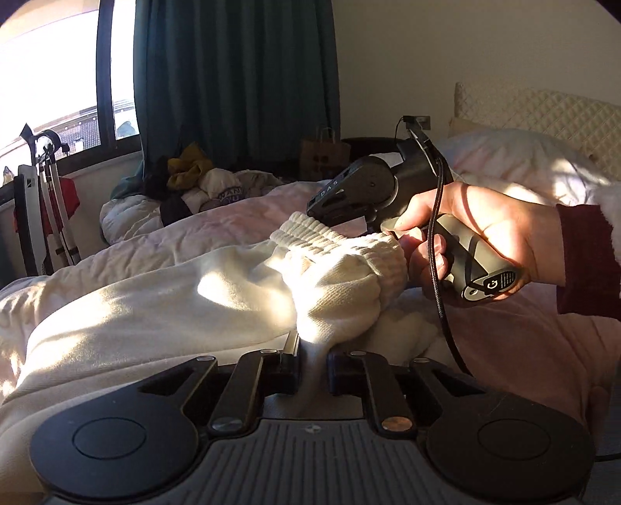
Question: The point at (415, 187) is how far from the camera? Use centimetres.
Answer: Measured from the camera, the point at (415, 187) is 23.5 centimetres away.

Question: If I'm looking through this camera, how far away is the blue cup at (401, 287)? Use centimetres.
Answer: I can't tell, because I don't see any blue cup.

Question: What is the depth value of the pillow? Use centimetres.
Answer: In camera coordinates, the pillow has a depth of 64.2 centimetres.

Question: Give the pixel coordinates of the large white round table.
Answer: There isn't a large white round table in this view.

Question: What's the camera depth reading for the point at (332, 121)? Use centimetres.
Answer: The range from the camera to the point at (332, 121) is 193.5 centimetres.

